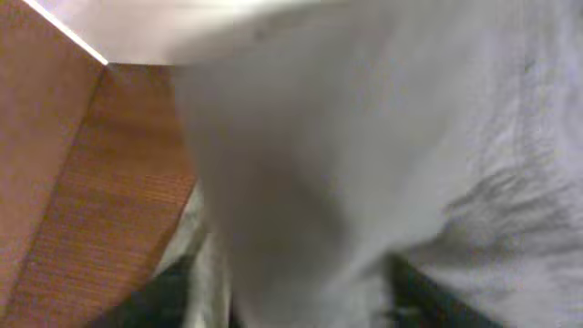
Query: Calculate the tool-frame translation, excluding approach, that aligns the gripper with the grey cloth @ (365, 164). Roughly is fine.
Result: 7 centimetres to the right; 4 centimetres down
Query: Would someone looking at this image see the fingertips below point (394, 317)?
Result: no
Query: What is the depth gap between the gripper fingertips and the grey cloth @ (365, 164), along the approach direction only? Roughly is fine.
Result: ~17 centimetres
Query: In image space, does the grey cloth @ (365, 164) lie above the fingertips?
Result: yes
